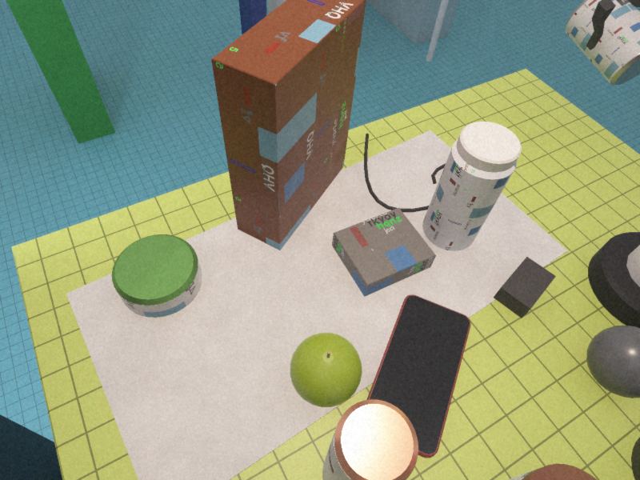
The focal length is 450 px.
**Question:** What is the true 3D distance from the spot at pixel x=462, y=227 to the phone located at x=422, y=367?
**Answer:** 15.6cm

**Question:** Tell me how far into the scene the box located at x=287, y=110 sits, measured from the camera.
**Answer:** 37.4cm

**Question:** Please report how much more distance separates the camera from the spot at pixel x=191, y=232 than from the can located at x=158, y=275.
**Answer:** 7.8cm

**Question:** Out of the jar located at x=470, y=184 and the spot at pixel x=114, y=158, which is closer in?
**Answer:** The jar located at x=470, y=184

**Question:** How far from the jar located at x=470, y=184 is the can located at x=158, y=275?
**Answer:** 32.1cm

**Question:** Depth reading at the spot at pixel x=106, y=293?
**Answer:** 47.3cm

**Question:** Say which is more distant from the camera: the spot at pixel x=462, y=227 or the spot at pixel x=609, y=218.
**Answer:** The spot at pixel x=609, y=218

